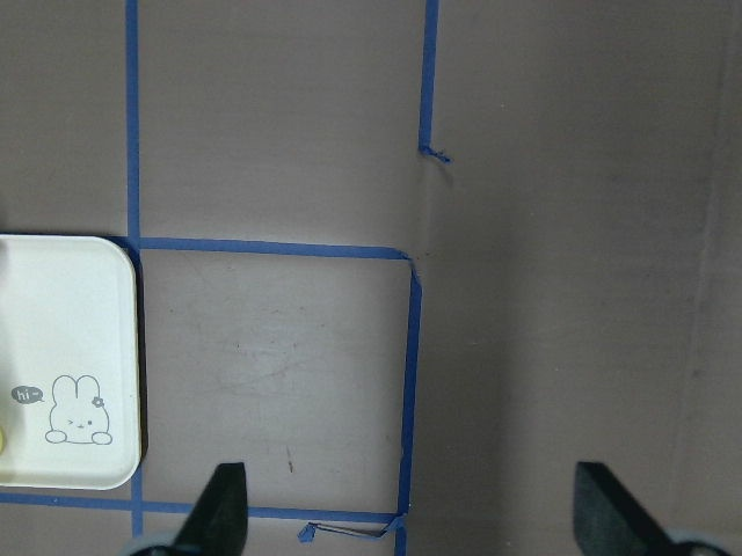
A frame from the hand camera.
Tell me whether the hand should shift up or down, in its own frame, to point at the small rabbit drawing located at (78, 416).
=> down
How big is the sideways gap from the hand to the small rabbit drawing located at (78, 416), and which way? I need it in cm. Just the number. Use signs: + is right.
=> -28
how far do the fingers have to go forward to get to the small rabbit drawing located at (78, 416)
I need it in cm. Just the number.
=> 30
